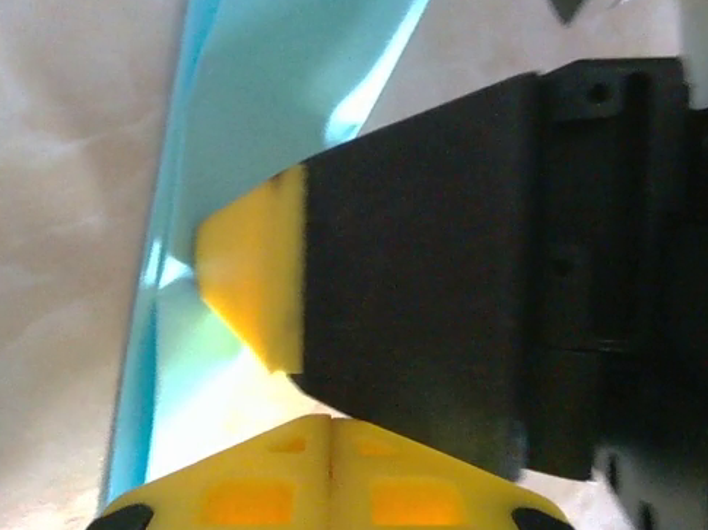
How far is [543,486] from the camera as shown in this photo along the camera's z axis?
0.694 feet

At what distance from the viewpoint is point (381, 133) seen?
0.082 metres

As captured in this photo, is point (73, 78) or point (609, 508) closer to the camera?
point (73, 78)

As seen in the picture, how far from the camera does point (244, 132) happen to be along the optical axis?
4.79 inches

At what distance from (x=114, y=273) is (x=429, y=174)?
0.064 meters

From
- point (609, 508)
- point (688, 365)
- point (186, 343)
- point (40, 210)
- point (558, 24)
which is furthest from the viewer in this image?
point (609, 508)

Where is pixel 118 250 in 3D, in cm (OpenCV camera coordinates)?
(-4.5, -0.3, 10.7)

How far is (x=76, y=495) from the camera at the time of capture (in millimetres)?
107

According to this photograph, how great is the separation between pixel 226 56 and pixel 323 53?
2.5cm

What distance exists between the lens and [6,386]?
98 millimetres

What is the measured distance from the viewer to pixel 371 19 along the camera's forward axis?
0.461ft

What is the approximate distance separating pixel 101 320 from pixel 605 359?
0.087 metres

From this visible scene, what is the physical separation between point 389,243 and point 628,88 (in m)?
0.040

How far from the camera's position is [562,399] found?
0.083 m

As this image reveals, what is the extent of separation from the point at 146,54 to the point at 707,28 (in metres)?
0.099

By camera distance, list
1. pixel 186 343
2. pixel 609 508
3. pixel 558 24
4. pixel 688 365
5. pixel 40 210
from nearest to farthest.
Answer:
pixel 688 365, pixel 40 210, pixel 186 343, pixel 558 24, pixel 609 508

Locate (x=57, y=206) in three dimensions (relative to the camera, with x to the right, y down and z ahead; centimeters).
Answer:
(-5.3, -1.0, 10.0)

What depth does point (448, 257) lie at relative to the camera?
0.266 ft

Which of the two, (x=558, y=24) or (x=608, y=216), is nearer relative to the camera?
(x=608, y=216)

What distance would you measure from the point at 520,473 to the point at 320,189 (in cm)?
5.0

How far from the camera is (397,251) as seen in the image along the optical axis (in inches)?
3.26

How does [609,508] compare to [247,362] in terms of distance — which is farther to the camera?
[609,508]

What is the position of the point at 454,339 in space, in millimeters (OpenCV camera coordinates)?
(14, 10, 81)
